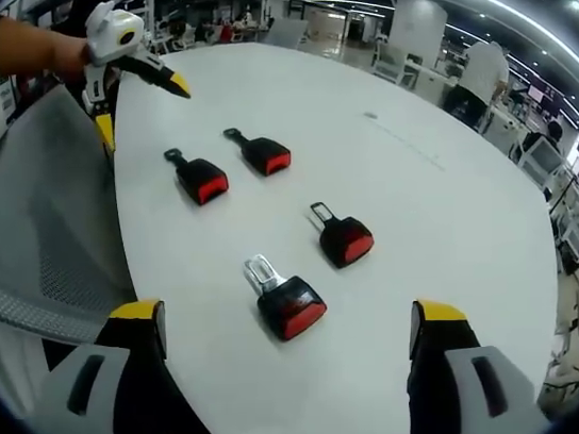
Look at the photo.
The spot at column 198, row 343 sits 17 cm from the camera.
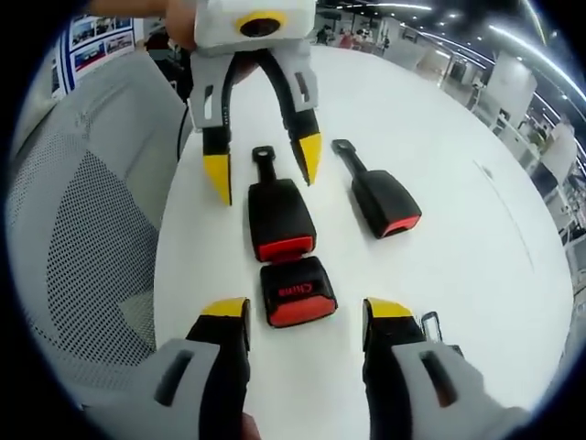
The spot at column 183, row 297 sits 14 cm from the camera.
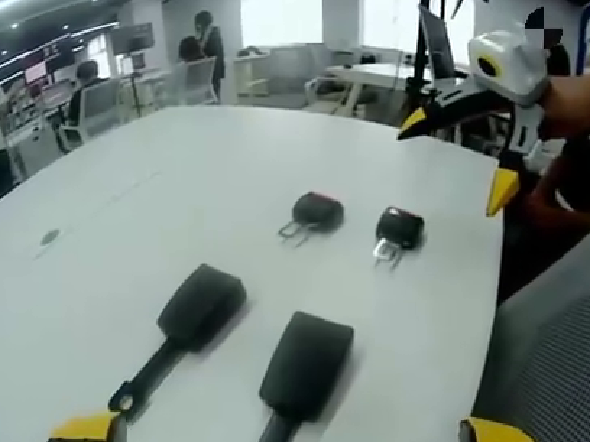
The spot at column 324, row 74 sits 240 cm from the camera.
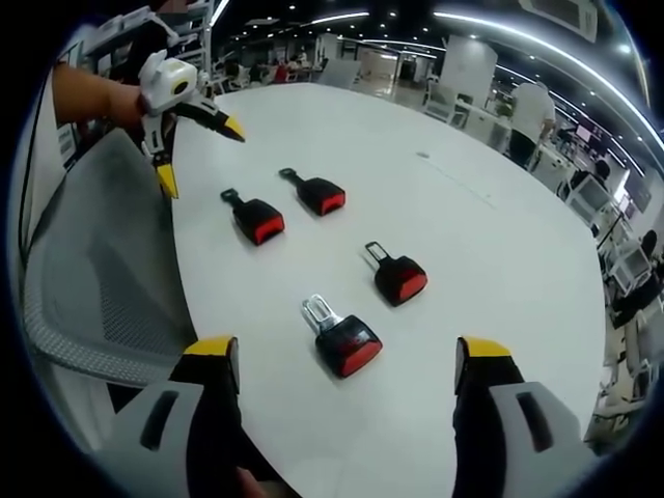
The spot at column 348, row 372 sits 18 cm from the camera.
